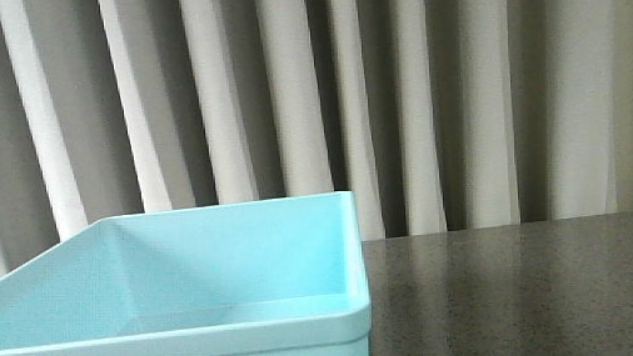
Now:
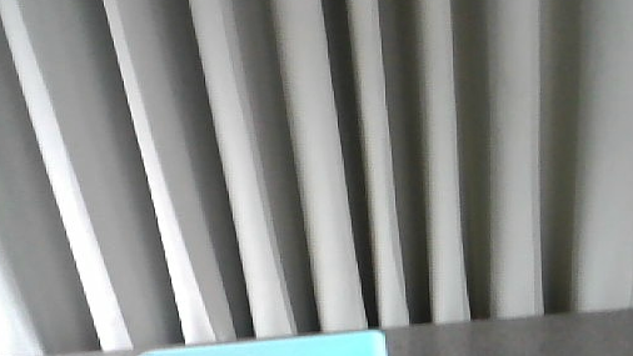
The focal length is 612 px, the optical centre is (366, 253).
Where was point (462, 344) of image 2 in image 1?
[438, 245]
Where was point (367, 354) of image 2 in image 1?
[336, 218]
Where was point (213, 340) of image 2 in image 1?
hidden
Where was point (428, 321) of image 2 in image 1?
[404, 235]
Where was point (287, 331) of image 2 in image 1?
hidden
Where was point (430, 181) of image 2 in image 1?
[402, 80]
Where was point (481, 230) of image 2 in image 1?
[454, 137]
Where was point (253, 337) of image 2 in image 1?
hidden
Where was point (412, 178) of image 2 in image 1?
[384, 81]
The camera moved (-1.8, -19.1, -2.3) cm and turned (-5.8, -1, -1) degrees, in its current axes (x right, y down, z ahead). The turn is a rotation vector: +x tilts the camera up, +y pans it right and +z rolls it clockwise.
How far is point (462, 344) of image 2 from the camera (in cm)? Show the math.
Same point in image 1: (438, 245)
Lens distortion: small
With the camera's turn undone = (438, 245) rotated by (5.8, 1, 1) degrees = (450, 184)
Disparity in y = 184 − 344 = -160 px
Pixels from centre = 184 − 253 = -69 px
Depth = (focal length × move down − pixels from centre × move ahead) ÷ disparity = (612 × (-19.1) − (-69) × (-2.3)) ÷ (-160) = (-11689.2 − 158.7) ÷ (-160) = -11847.9 ÷ (-160) = 74.0 cm
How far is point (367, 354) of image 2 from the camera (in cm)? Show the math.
Same point in image 1: (336, 218)
Lens distortion: small
With the camera's turn undone = (336, 218) rotated by (5.8, 1, 1) degrees = (348, 155)
Disparity in y = 155 − 354 = -199 px
Pixels from centre = 155 − 253 = -98 px
Depth = (focal length × move down − pixels from centre × move ahead) ÷ disparity = (612 × (-19.1) − (-98) × (-2.3)) ÷ (-199) = (-11689.2 − 225.4) ÷ (-199) = -11914.6 ÷ (-199) = 59.9 cm
